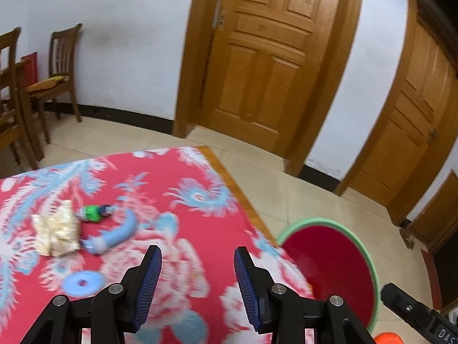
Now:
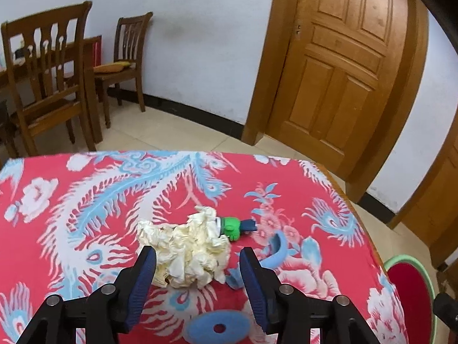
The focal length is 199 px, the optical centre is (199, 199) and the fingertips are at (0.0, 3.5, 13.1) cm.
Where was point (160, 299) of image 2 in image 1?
[50, 267]
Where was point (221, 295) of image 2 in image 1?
[87, 260]
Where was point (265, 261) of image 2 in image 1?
[108, 234]
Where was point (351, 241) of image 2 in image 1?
[219, 211]
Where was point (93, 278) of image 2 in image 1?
[16, 259]
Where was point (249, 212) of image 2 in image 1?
[113, 199]
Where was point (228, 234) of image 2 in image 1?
[89, 217]
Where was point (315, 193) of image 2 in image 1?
[185, 173]
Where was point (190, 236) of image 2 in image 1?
[54, 221]
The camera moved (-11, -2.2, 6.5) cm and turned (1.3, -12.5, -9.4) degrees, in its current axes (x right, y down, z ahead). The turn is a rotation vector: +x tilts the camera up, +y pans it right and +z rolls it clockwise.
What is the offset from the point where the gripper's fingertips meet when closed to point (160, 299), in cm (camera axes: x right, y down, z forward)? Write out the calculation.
Match in image 1: (50, 267)
Lens distortion: too large to triangulate
Depth: about 13.7 cm
Right of the camera: about -3.0 cm
Down from the camera: about 7.7 cm
Offset = (right, down, depth) - fingertips = (-3.0, 7.7, 13.7) - (0.0, 3.5, 13.1) = (-3.0, 4.2, 0.6) cm
If I closed now, would that point be between the fingertips? no
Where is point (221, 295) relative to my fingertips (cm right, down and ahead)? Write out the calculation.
Match in image 1: (87, 260)
Lens distortion: too large to triangulate
Depth: about 14.5 cm
Right of the camera: about 1.7 cm
Down from the camera: about 7.7 cm
Offset = (right, down, depth) - fingertips = (1.7, 7.7, 14.5) - (0.0, 3.5, 13.1) = (1.7, 4.2, 1.4) cm
If I closed now, would that point be between the fingertips? no
